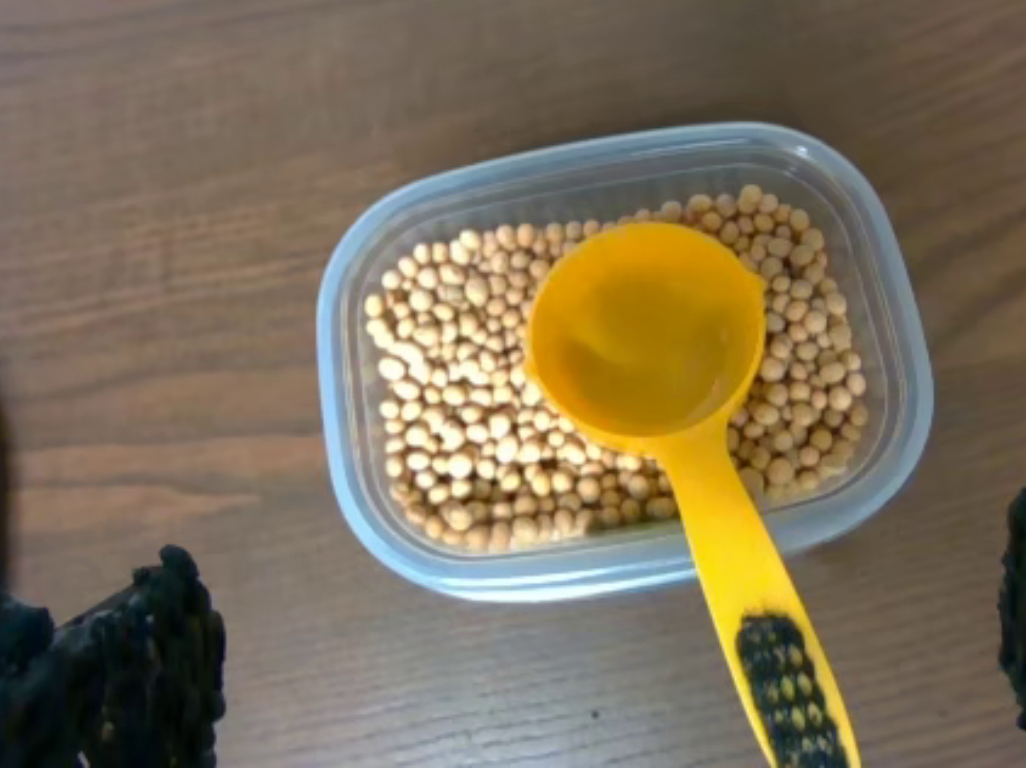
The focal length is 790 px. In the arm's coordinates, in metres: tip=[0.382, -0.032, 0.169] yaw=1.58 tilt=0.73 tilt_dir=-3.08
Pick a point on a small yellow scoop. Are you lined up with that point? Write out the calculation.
Small yellow scoop: pixel (645, 343)
Going straight down, the gripper lands at: (603, 590)
Error right in the image ≈ 0.013 m
Error up in the image ≈ 0.069 m
Image right, in the arm's axes = (cos(yaw), sin(yaw)) = (cos(1.58), sin(1.58)) = (-0.009, 1.000)
Image up, in the arm's axes = (-sin(yaw), cos(yaw)) = (-1.000, -0.009)
Move = error right × image right + error up × image up = 0.013 × (-0.009, 1.000) + 0.069 × (-1.000, -0.009) = (-0.069, 0.012) m
Goal = tip + move = (0.382, -0.032) + (-0.069, 0.012) = (0.313, -0.020) m
Length of the move = √((-0.069)² + 0.012²) = 0.070 m
Lined up (within 0.02 m)? 0.070 ≥ 0.02, so no
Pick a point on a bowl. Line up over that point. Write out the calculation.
Bowl: pixel (601, 176)
Going straight down, the gripper lands at: (603, 590)
Error right in the image ≈ 0.000 m
Error up in the image ≈ 0.113 m
Image right, in the arm's axes = (cos(yaw), sin(yaw)) = (cos(1.58), sin(1.58)) = (-0.009, 1.000)
Image up, in the arm's axes = (-sin(yaw), cos(yaw)) = (-1.000, -0.009)
Move = error right × image right + error up × image up = 0.000 × (-0.009, 1.000) + 0.113 × (-1.000, -0.009) = (-0.113, -0.001) m
Goal = tip + move = (0.382, -0.032) + (-0.113, -0.001) = (0.269, -0.033) m
Length of the move = √((-0.113)² + (-0.001)²) = 0.113 m
Lined up to begin with (within 0.02 m)? 0.113 ≥ 0.02, so no
